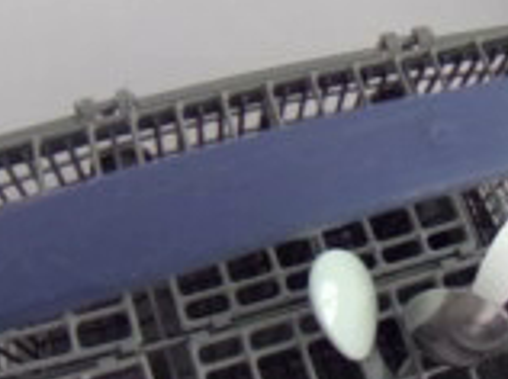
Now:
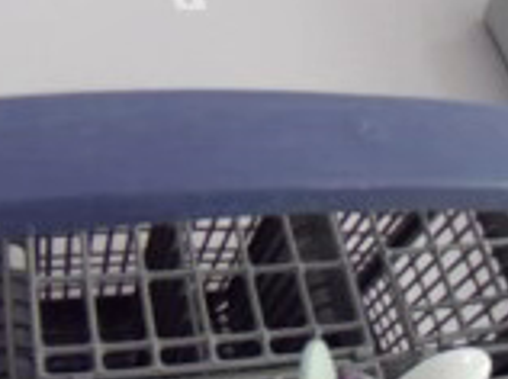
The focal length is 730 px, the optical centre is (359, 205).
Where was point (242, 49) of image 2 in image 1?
out of view
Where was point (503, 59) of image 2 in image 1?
out of view
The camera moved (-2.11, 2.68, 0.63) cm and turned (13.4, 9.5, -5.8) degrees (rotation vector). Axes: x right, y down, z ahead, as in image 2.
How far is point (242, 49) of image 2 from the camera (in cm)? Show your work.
Match in image 1: out of view, so can't triangulate
Depth by eye ~ 40.7 cm
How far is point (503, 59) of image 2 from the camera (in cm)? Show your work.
Match in image 1: out of view, so can't triangulate
Depth by eye ~ 49.7 cm
